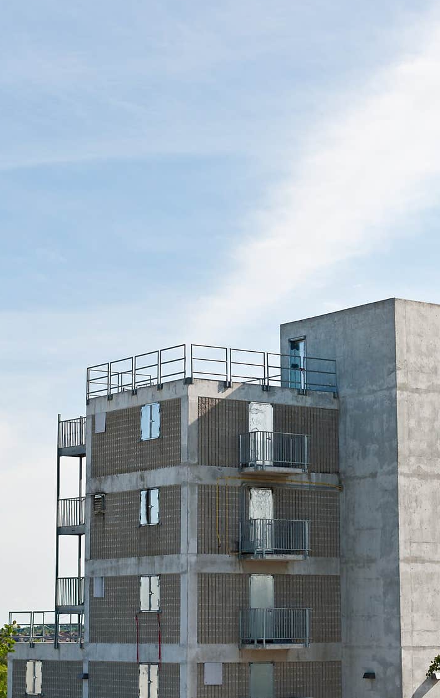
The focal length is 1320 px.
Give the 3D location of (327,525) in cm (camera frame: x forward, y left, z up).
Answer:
(5586, -455, -744)

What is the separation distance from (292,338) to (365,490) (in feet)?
27.8

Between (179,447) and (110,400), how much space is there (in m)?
5.71

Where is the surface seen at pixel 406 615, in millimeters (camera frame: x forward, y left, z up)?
(53154, -7493, -10696)

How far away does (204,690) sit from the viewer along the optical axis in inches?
2017

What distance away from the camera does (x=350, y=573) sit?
55.5 meters

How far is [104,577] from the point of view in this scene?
184ft

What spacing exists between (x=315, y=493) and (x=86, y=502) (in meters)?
10.0

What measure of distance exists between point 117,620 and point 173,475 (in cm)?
695

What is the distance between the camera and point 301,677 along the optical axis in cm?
5371

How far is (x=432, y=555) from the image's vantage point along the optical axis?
54.7m

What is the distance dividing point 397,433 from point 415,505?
3.04 metres

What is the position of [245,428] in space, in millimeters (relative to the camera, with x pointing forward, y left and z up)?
(54121, -1055, -3253)

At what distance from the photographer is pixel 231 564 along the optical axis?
173ft

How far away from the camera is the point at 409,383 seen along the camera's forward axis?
181ft

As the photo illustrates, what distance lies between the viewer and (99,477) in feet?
187

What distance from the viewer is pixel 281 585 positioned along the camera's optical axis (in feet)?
177

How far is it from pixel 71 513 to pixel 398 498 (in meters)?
14.9
